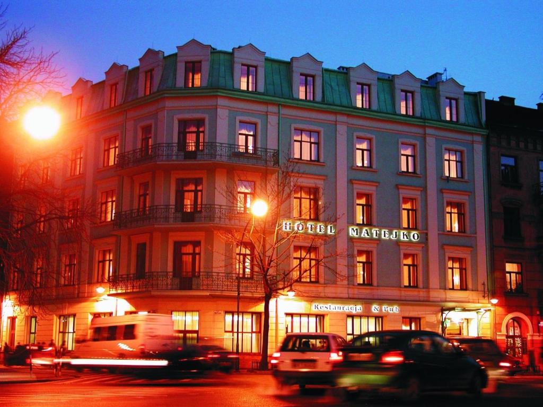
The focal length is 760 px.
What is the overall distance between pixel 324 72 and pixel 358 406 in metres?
31.4

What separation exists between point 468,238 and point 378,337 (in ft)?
99.7

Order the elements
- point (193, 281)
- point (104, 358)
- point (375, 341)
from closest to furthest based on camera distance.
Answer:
1. point (375, 341)
2. point (104, 358)
3. point (193, 281)

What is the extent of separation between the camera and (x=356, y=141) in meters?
45.1

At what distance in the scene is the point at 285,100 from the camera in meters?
43.0

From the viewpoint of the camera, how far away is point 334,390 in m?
19.6

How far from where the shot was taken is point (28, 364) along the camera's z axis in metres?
39.6

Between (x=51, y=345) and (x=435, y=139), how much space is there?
25.4 metres

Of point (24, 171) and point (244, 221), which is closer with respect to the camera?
point (24, 171)

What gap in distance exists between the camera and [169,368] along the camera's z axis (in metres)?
27.0

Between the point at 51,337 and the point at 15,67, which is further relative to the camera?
the point at 51,337

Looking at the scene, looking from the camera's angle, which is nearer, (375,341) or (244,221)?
(375,341)

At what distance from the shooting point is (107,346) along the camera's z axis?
99.2 feet

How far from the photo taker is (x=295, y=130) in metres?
43.4

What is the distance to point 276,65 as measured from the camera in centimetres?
4416

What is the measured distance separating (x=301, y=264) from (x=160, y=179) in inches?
358

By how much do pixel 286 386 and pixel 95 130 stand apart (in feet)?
97.8

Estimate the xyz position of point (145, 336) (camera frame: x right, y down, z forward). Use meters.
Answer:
(-4.76, 5.02, 28.64)

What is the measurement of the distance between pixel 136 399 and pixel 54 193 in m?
8.51

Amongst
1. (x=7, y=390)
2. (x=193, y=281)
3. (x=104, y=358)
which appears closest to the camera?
(x=7, y=390)

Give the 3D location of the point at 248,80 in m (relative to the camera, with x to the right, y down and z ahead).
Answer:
(-1.30, -6.95, 42.88)

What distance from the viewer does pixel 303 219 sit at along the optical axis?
4228cm

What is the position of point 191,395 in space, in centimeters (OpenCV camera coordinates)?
(-197, 472, 1875)
